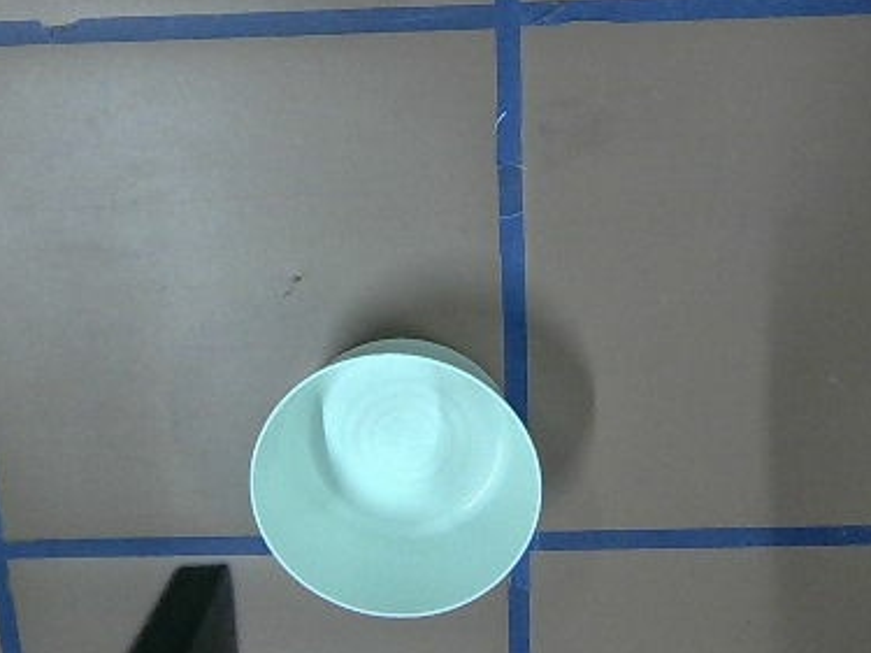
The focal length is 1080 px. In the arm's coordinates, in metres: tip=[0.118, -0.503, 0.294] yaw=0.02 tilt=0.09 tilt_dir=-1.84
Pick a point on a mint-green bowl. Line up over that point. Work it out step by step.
Mint-green bowl: at (396, 484)
Spot straight below the gripper: (527, 201)
Gap right in the image ≈ -0.061 m
Gap up in the image ≈ -0.128 m
Image right, in the arm's axes = (cos(yaw), sin(yaw)) = (cos(0.02), sin(0.02)) = (1.000, 0.020)
Image up, in the arm's axes = (-sin(yaw), cos(yaw)) = (-0.020, 1.000)
Move = gap right * image right + gap up * image up = -0.061 * (1.000, 0.020) + (-0.128) * (-0.020, 1.000) = (-0.058, -0.129) m
Goal = tip + move = (0.118, -0.503) + (-0.058, -0.129) = (0.060, -0.632) m
Distance to move = sqrt((-0.058)^2 + (-0.129)^2) = 0.141 m
Lined up already (within 0.02 m)? 0.141 >= 0.02, so no
